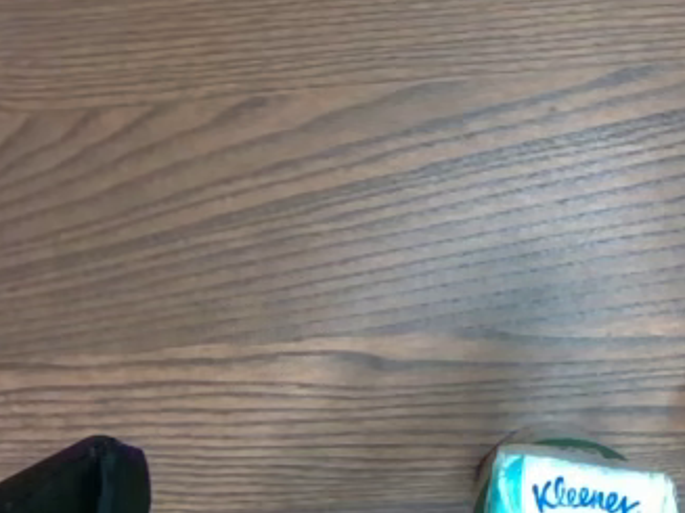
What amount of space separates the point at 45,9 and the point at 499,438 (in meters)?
0.31

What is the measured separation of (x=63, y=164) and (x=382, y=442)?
204mm

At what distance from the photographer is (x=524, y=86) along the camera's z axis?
1.031 ft

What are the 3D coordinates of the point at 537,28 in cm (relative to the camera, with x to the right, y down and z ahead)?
(9.4, -11.1, 31.7)

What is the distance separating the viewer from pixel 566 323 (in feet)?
0.96

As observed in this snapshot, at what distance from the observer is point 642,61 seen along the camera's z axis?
304 mm

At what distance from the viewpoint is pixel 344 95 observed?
33.2 cm

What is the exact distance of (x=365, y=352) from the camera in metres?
0.31

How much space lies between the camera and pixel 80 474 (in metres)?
0.09

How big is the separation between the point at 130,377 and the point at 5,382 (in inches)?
2.32

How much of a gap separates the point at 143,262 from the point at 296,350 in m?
0.09

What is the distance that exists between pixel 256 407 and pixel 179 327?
52 millimetres

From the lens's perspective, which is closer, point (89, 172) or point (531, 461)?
point (531, 461)

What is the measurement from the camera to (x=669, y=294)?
0.936 feet

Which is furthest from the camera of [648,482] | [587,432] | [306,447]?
[306,447]

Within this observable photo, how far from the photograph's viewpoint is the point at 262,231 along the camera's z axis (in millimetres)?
330

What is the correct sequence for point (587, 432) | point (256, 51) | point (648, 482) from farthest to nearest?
point (256, 51) > point (587, 432) > point (648, 482)

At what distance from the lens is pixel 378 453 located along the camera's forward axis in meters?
0.30

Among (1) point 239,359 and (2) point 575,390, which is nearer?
(2) point 575,390

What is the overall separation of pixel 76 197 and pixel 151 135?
0.152 ft

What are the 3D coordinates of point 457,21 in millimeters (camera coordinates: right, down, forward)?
(57, -115, 326)

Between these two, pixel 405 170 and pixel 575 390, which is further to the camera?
pixel 405 170

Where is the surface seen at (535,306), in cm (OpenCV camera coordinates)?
(8.7, 2.3, 29.7)
